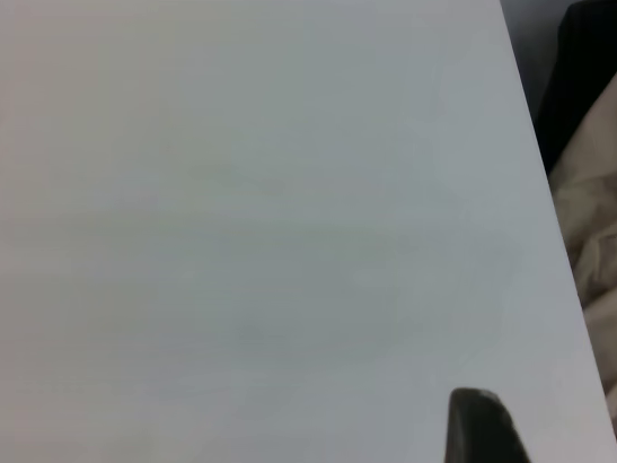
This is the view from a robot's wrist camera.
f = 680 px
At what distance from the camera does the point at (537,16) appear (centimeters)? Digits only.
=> 90.3
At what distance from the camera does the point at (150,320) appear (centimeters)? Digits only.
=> 46.1
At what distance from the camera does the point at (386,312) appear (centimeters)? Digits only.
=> 48.0
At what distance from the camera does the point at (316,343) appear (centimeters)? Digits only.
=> 46.3
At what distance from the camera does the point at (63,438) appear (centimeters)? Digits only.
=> 41.5
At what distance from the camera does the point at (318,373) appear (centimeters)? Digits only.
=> 45.2
